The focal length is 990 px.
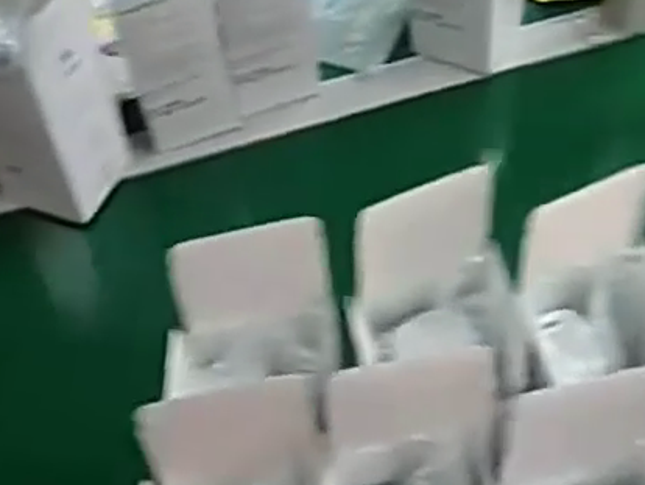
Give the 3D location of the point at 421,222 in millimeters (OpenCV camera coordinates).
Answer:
(47, -10, 473)

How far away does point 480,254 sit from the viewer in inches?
19.58

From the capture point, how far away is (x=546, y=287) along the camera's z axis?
1.564 ft

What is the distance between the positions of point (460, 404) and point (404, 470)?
0.121 feet

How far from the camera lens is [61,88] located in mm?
680

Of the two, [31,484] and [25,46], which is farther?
[31,484]

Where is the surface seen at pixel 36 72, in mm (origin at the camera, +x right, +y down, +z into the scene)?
(-191, -114, 655)

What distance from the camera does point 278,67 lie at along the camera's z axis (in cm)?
78.5

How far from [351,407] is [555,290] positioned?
0.120 metres

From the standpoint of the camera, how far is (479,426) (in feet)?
1.456

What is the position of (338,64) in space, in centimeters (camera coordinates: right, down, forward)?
(1.4, -15.4, 84.8)

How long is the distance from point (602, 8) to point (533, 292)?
471 millimetres

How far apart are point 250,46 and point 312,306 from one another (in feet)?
1.133

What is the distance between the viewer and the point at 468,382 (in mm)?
439

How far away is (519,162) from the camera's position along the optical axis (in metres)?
0.992

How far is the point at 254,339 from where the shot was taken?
475 mm

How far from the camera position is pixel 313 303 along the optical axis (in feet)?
1.561

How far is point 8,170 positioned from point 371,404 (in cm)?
43.4

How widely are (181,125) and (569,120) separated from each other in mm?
415
